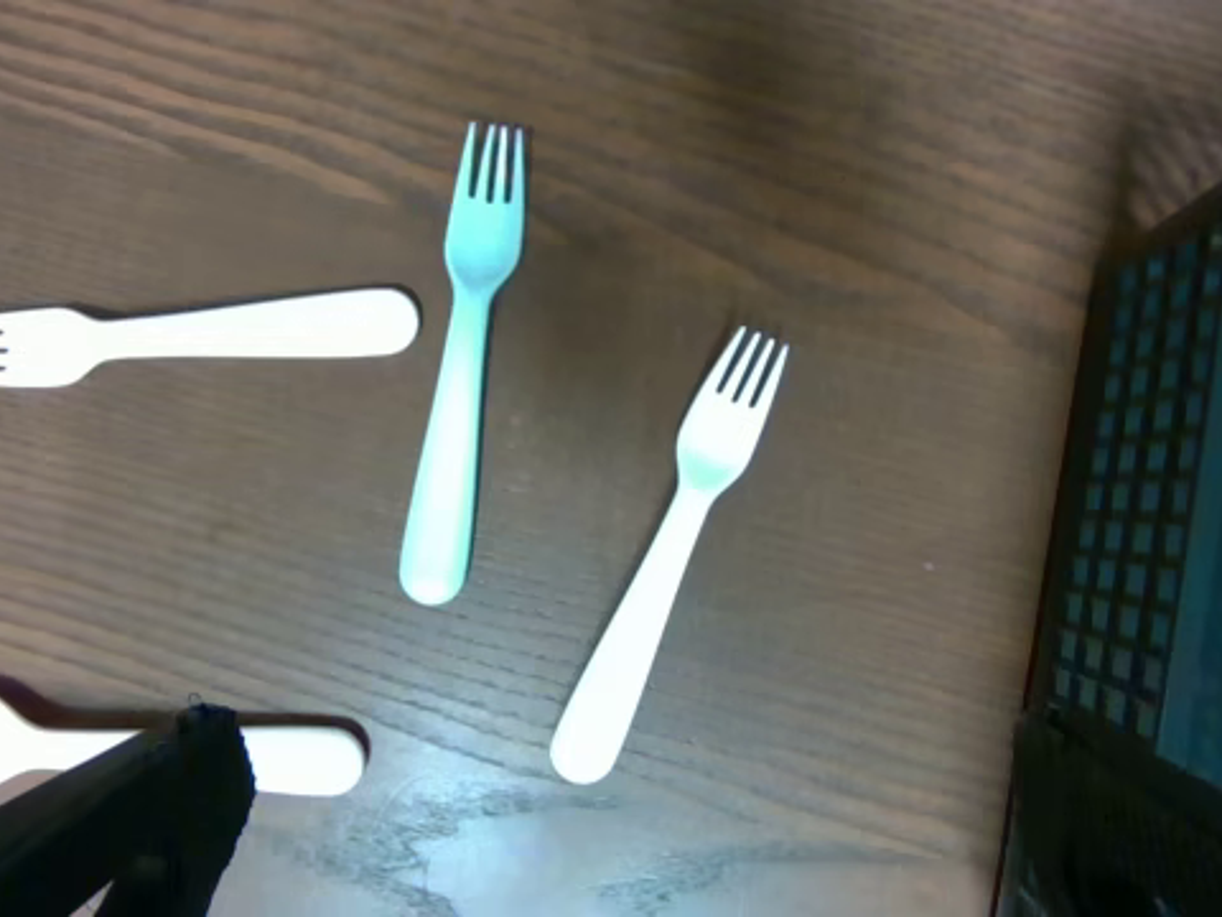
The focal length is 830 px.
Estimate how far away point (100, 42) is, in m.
0.282
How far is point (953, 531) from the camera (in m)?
0.289
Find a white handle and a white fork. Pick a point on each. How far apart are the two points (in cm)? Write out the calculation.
White handle: pixel (602, 709), depth ≈ 28.0 cm
White fork: pixel (31, 347), depth ≈ 27.5 cm
Difference across the image ≈ 22.7 cm
Depth difference = 28.0 - 27.5 = 0.5 cm
Distance = √(difference across the image² + depth difference²) = √(22.7² + 0.5²) = 22.7 cm
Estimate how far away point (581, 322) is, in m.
0.286
